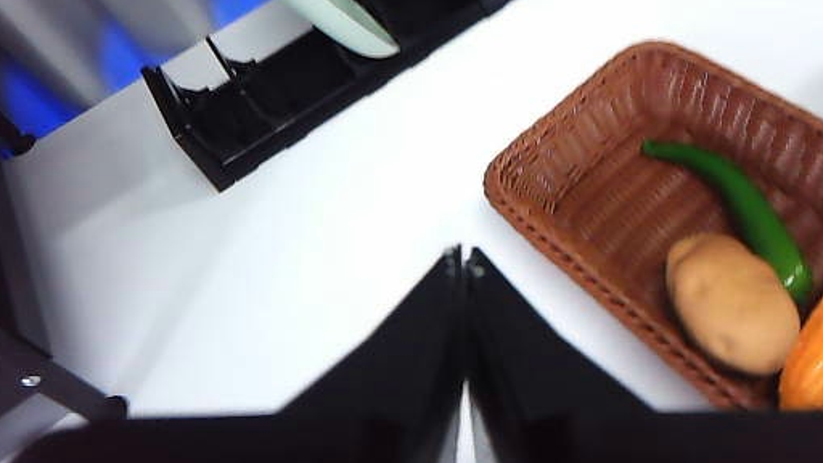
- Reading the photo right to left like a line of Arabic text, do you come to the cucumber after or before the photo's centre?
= before
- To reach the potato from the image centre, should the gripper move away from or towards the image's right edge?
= towards
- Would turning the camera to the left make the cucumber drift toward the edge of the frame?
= yes
